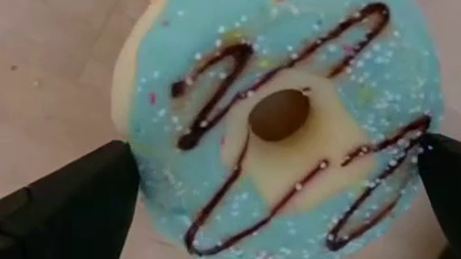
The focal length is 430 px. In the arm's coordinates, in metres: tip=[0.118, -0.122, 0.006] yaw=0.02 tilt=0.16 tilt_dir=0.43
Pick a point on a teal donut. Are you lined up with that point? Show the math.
Teal donut: at (276, 120)
Where the gripper would land: (283, 151)
Offset right in the picture ≈ -0.002 m
Offset up in the picture ≈ 0.007 m
Picture right, in the arm's axes = (cos(yaw), sin(yaw)) = (cos(0.02), sin(0.02)) = (1.000, 0.020)
Picture up, in the arm's axes = (-sin(yaw), cos(yaw)) = (-0.020, 1.000)
Move = offset right · picture right + offset up · picture up = -0.002 · (1.000, 0.020) + 0.007 · (-0.020, 1.000) = (-0.002, 0.007) m
New position = tip + move = (0.118, -0.122) + (-0.002, 0.007) = (0.116, -0.115) m
Length of the move = √((-0.002)² + 0.007²) = 0.007 m
Lined up (within 0.02 m)? 0.007 < 0.02, so yes
